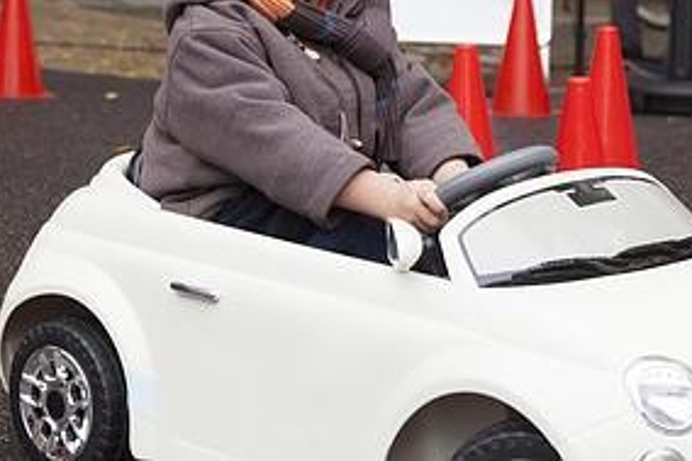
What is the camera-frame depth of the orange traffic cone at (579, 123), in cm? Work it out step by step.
Edge pixels: (570, 77), (581, 168)
Real size across the view ≈ 33.2 cm
Size in the image = √((581 − 570)² + (168 − 77)²) = 92 px
Focal length ≈ 1910 px
Depth = focal length × real size / size in the image = 1910 × 33.2 / 92 = 689.3 cm
